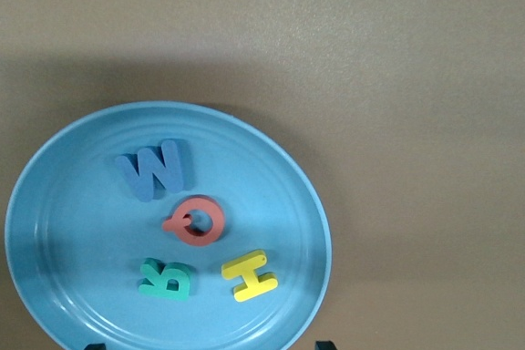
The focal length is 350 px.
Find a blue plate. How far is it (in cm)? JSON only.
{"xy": [80, 232], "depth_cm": 22.8}
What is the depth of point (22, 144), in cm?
21.1
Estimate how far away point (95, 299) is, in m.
0.246
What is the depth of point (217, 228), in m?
0.222
